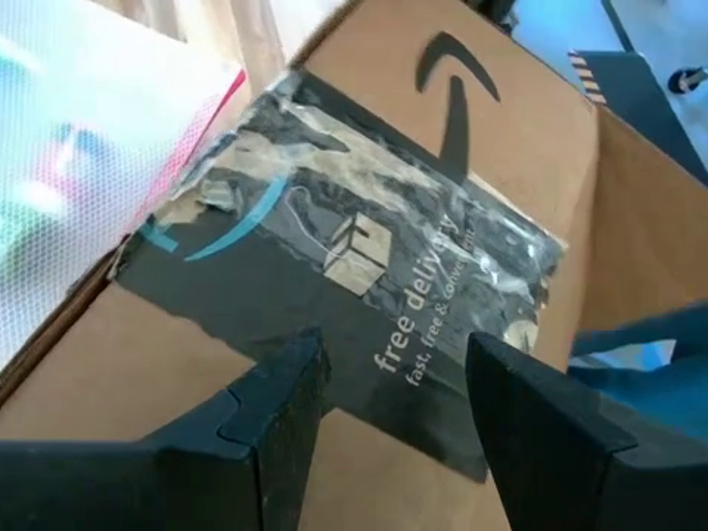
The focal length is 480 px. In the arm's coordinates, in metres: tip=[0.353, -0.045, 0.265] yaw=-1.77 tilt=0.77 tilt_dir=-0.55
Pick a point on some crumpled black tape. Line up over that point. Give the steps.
Crumpled black tape: pixel (362, 295)
Where the gripper would land: (368, 358)
Gap right in the picture ≈ -0.001 m
Gap up in the picture ≈ 0.016 m
Picture right, in the arm's axes = (cos(yaw), sin(yaw)) = (cos(-1.77), sin(-1.77)) = (-0.198, -0.980)
Picture up, in the arm's axes = (-sin(yaw), cos(yaw)) = (0.980, -0.198)
Move = gap right × picture right + gap up × picture up = -0.001 × (-0.198, -0.980) + 0.016 × (0.980, -0.198) = (0.016, -0.002) m
Goal = tip + move = (0.353, -0.045) + (0.016, -0.002) = (0.369, -0.047) m
Length of the move = √(0.016² + (-0.002)²) = 0.016 m
Already lined up (within 0.02 m)? 0.016 < 0.02, so yes
